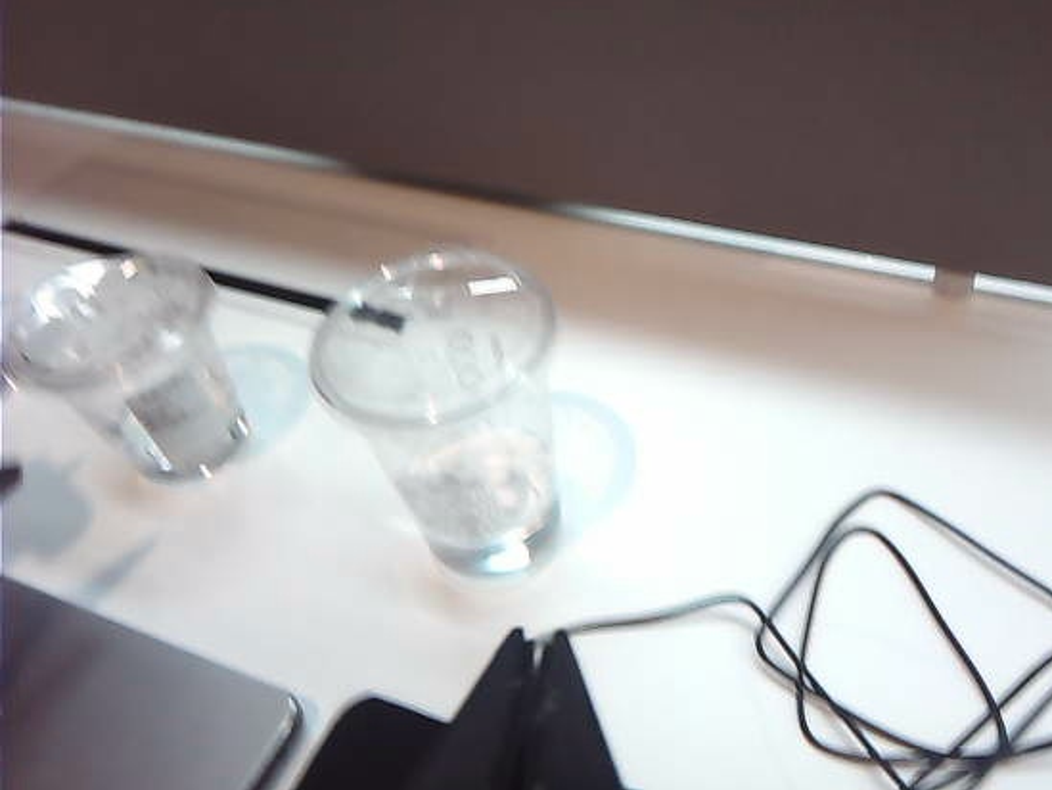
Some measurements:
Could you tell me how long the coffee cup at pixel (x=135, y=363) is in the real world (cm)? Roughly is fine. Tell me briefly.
The object referred to as the coffee cup at pixel (x=135, y=363) is roughly 12 centimetres long.
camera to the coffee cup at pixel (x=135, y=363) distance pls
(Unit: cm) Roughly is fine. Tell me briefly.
The coffee cup at pixel (x=135, y=363) lies at roughly 41 centimetres from the camera.
